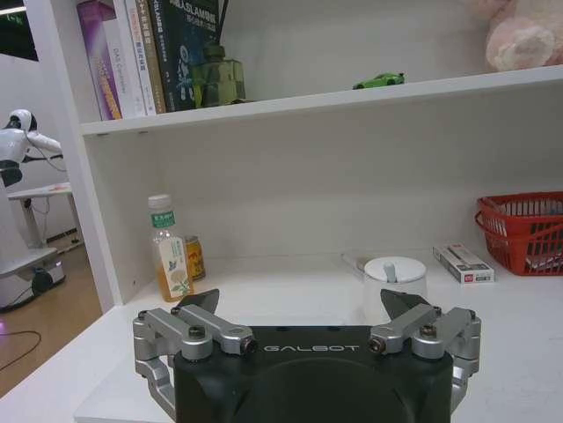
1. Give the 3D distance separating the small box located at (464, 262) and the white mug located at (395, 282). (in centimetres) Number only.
27.6
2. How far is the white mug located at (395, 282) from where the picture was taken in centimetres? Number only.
45.3
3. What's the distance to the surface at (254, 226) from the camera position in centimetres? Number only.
84.2
